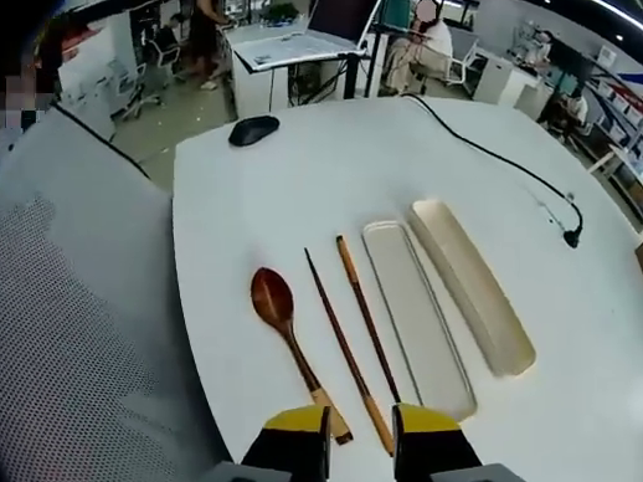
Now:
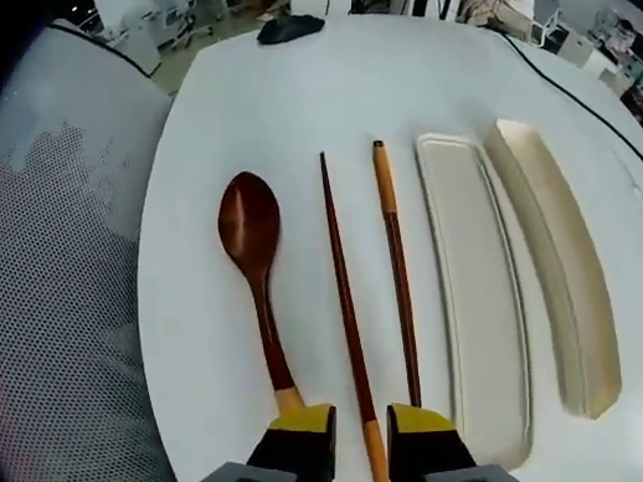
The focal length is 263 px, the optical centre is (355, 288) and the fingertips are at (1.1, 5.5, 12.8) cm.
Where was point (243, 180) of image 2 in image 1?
[265, 274]
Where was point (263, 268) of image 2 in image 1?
[289, 324]
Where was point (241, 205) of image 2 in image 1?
[267, 289]
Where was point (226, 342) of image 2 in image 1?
[273, 371]
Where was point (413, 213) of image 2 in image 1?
[368, 279]
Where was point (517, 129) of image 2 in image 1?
[428, 206]
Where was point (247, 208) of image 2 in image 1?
[271, 290]
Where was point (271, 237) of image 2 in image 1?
[288, 305]
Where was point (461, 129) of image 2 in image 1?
[392, 211]
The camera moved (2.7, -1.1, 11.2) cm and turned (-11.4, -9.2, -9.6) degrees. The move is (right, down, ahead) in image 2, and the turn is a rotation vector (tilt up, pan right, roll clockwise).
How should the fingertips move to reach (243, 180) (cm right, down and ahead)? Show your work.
Same point in image 1: (265, 274)
Lens distortion: too large to triangulate
Depth by eye ≈ 14.4 cm
Right of the camera ≈ -7.0 cm
Down from the camera ≈ -6.8 cm
Offset = (right, down, depth) − fingertips = (-7.0, -6.8, 14.4) − (1.1, 5.5, 12.8) = (-8.1, -12.3, 1.6) cm
Is that point where the fingertips would close? no
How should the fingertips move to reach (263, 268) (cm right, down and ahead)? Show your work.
Same point in image 1: (289, 324)
Lens distortion: small
Without the rotation = (289, 324) rotated by (11.4, 9.2, 9.6) degrees = (332, 264)
Disparity in x = 332 − 263 = 69 px
Pixels from centre = 332 − 355 = -23 px
Depth = (focal length × move right − pixels from centre × move ahead) / disparity = (263 × 2.7 − (-23) × 11.2) / 69 = (710.1 − (-257.6)) / 69 = 967.7 / 69 = 14.0 cm
Right of the camera ≈ -5.1 cm
Down from the camera ≈ -1.1 cm
Offset = (right, down, depth) − fingertips = (-5.1, -1.1, 14.0) − (1.1, 5.5, 12.8) = (-6.2, -6.6, 1.2) cm
Is that point where the fingertips would close? no
